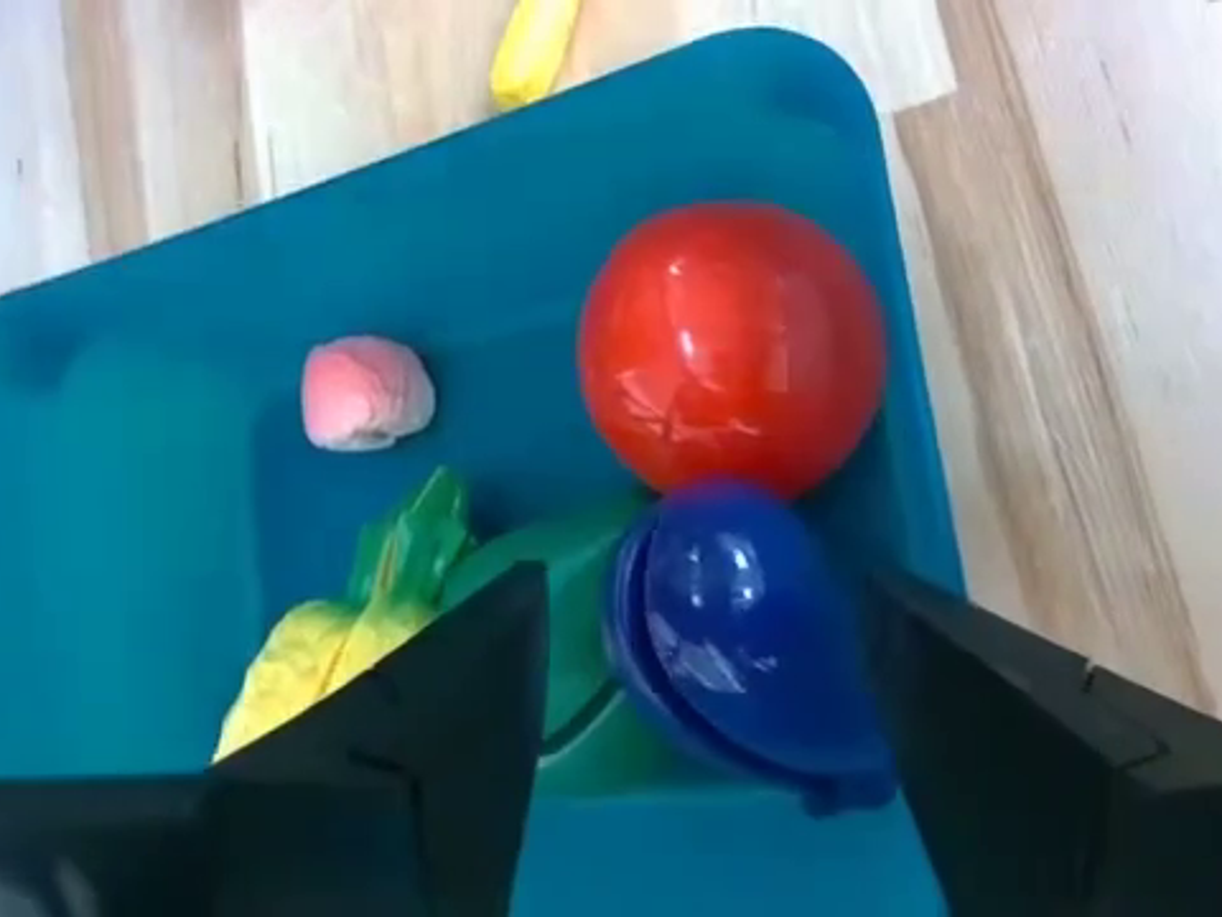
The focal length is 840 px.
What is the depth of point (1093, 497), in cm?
15.1
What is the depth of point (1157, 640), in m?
0.146
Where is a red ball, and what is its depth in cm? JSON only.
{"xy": [734, 327], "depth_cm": 13.1}
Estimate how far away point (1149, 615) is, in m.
0.147
